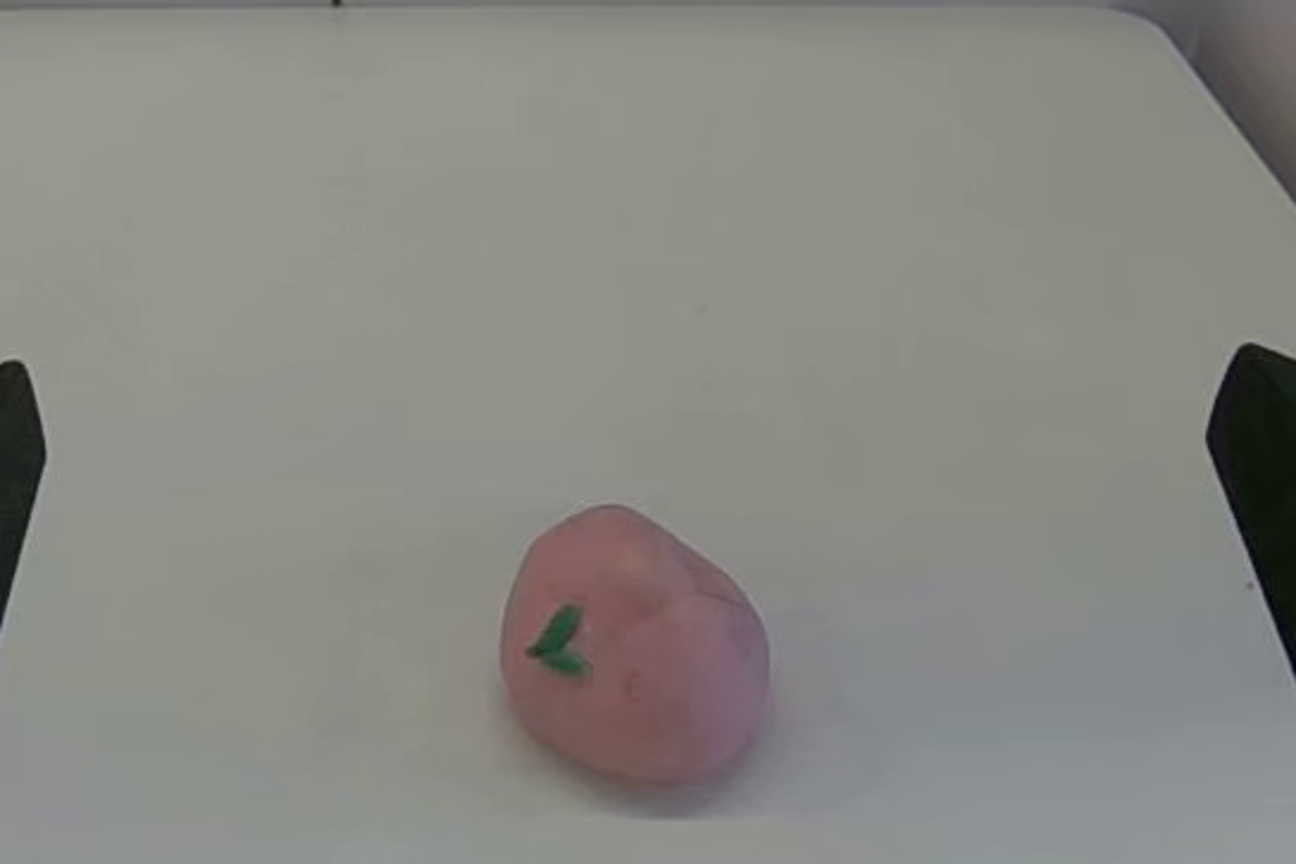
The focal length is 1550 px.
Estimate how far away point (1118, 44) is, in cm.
66.7
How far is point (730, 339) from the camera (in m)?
0.50
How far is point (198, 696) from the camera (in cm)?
38.3
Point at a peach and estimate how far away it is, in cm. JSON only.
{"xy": [634, 641], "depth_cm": 33.3}
